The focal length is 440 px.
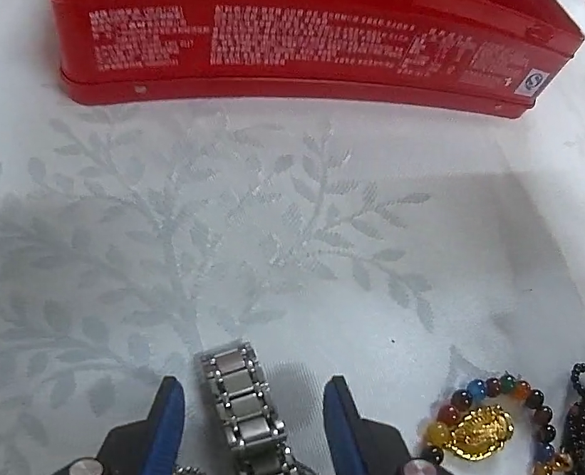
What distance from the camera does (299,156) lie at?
0.17m

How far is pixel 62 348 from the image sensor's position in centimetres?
12.0

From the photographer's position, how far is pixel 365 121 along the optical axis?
0.633ft

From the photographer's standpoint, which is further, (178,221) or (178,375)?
(178,221)

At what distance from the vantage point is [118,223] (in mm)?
144

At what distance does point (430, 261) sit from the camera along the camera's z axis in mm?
166

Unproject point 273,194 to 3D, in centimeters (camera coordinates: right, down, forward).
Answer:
(-0.7, -1.6, 16.3)

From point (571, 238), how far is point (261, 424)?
0.598 feet

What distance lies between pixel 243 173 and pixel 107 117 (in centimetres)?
6.2

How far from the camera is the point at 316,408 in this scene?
5.14 inches

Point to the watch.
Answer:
(264, 457)

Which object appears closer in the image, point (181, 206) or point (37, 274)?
point (37, 274)

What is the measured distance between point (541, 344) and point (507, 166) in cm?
9.2

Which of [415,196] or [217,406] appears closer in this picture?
[217,406]

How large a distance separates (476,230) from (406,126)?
0.06 m

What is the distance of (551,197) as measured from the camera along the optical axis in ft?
0.67

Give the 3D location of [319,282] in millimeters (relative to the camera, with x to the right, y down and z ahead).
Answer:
(9, 15, 151)

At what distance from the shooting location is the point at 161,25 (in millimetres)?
140
